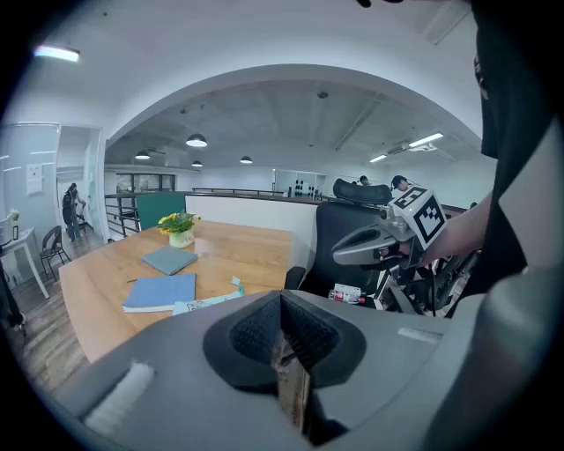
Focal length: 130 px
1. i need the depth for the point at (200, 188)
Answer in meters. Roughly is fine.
5.53 m
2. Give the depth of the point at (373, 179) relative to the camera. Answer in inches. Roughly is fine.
174 in
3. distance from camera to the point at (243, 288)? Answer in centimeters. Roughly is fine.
38 cm
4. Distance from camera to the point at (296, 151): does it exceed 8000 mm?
No
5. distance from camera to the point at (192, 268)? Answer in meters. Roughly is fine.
0.43 m
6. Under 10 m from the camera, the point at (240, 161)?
Yes
